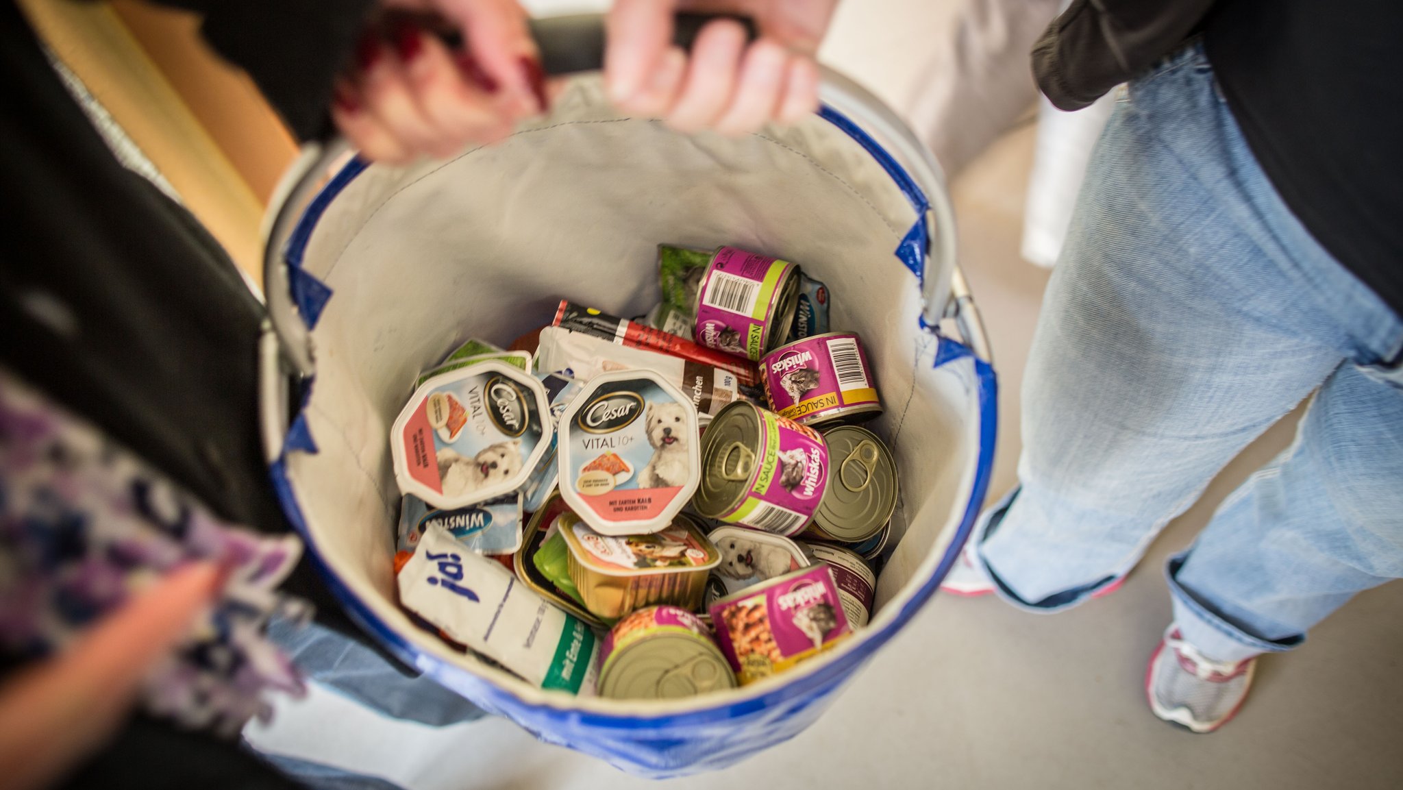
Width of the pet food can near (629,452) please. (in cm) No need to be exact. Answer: Approximately 10 centimetres
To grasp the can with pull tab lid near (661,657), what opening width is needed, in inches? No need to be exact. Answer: Approximately 3 inches
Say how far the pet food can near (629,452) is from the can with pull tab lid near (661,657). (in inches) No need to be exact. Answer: Approximately 6 inches
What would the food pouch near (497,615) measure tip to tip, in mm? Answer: Approximately 129 millimetres
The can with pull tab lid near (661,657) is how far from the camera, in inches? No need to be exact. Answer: Approximately 19 inches
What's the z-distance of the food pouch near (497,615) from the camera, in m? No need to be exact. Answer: Approximately 0.50 metres
